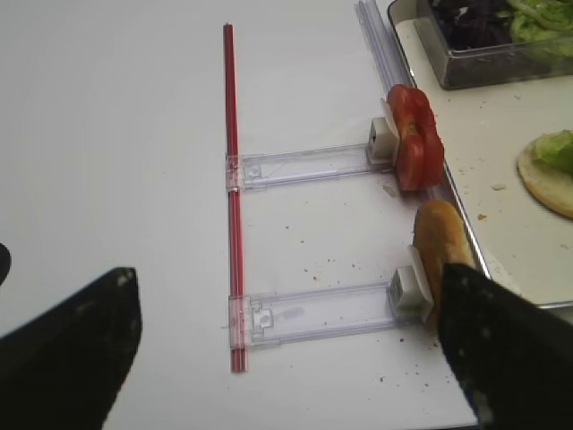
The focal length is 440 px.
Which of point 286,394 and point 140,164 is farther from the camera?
point 140,164

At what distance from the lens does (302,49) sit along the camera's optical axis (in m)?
0.500

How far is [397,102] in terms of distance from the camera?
1.206 feet

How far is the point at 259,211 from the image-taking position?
0.385 m

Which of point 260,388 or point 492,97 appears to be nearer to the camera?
point 260,388

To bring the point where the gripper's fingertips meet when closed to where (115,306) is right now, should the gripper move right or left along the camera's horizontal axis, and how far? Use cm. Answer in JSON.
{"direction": "left", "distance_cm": 3.8}

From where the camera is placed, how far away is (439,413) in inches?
11.38

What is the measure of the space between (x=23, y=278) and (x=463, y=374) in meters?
0.374

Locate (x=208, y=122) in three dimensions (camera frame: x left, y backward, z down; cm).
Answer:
(8.1, -44.9, -7.3)

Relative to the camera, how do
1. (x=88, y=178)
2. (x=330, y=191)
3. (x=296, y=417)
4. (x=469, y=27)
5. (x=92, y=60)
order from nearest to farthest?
(x=296, y=417), (x=330, y=191), (x=88, y=178), (x=469, y=27), (x=92, y=60)

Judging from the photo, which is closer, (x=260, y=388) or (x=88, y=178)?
(x=260, y=388)

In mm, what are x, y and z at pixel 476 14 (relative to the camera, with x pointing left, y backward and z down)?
(-202, -471, -191)

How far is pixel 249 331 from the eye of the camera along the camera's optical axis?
1.072 ft

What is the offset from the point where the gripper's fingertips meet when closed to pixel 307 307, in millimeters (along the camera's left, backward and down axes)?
(-14, -213, 59)

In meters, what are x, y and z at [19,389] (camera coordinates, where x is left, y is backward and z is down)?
(0.040, -0.065, 0.029)

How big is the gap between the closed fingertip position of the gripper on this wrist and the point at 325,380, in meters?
0.211

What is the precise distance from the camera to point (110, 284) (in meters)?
0.101

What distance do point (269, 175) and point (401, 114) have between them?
5.06 inches

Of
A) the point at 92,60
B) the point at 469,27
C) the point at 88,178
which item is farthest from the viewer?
the point at 92,60

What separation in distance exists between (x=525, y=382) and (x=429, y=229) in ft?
0.719

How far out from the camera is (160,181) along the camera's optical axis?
41.1cm

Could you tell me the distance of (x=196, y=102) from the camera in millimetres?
465

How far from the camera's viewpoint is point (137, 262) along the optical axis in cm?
36.5

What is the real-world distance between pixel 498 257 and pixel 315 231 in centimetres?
14.3

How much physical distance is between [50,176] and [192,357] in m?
0.233

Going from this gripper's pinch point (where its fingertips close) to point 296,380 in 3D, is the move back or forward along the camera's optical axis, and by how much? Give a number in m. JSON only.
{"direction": "forward", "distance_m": 0.185}

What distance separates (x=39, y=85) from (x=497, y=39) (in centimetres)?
49.9
